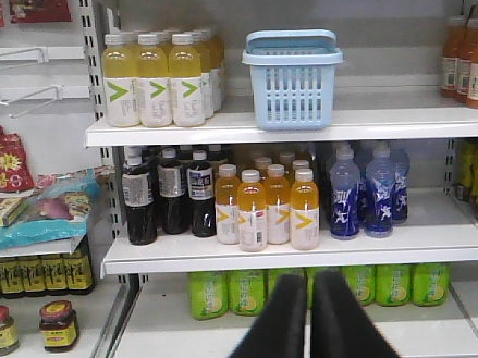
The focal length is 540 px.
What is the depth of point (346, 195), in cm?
113.4
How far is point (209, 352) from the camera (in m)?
1.30
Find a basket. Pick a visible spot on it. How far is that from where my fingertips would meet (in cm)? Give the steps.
Where the fingertips would meet: pixel (309, 309), depth ~ 12.0 cm
Basket: pixel (292, 63), depth ~ 102.8 cm
Forward = object depth - fingertip depth = 102.8 - 12.0 = 90.8 cm
Right of the fingertips ~ -3.2 cm
Down from the fingertips ~ -24.6 cm
Distance = sqrt(forward**2 + right**2 + down**2) = sqrt(90.8**2 + (-3.2)**2 + (-24.6)**2) = 94.1 cm
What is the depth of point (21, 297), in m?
1.51
